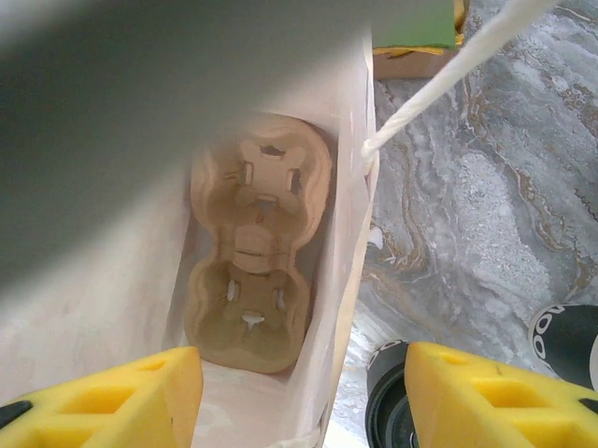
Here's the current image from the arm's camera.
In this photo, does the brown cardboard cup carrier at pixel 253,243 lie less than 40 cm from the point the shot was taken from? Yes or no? Yes
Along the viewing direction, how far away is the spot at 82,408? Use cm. Approx. 6.8 cm
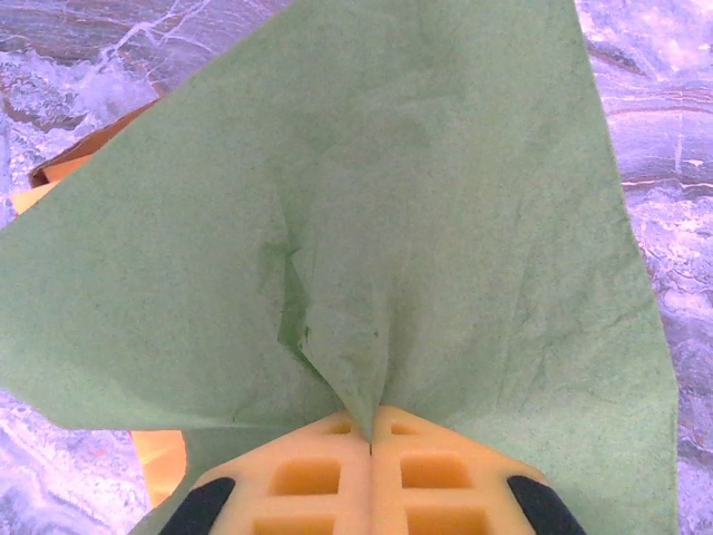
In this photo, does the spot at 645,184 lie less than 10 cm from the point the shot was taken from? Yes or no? No
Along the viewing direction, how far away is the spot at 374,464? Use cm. Approx. 6.6 cm
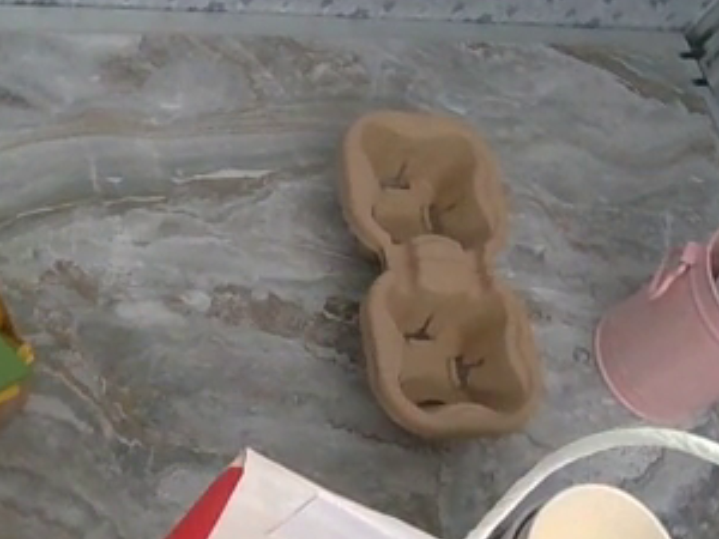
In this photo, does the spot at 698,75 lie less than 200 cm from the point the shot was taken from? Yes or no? Yes
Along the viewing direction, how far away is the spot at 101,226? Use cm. Approx. 54.7 cm
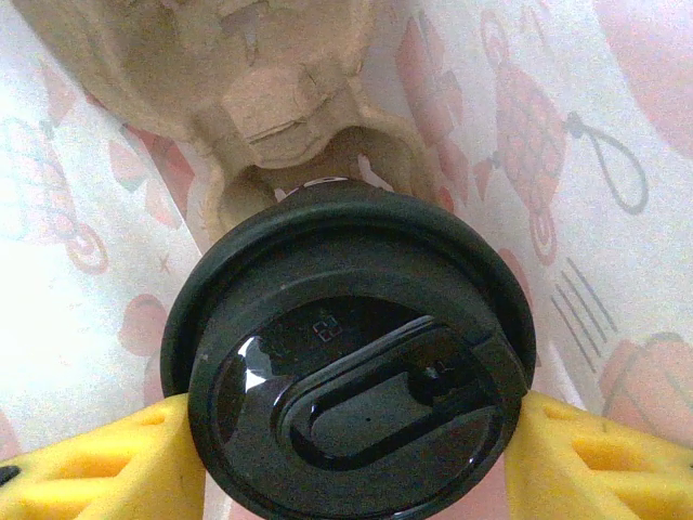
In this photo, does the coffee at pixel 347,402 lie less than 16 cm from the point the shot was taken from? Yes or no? Yes
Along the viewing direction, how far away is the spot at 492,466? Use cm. Approx. 8.4 cm
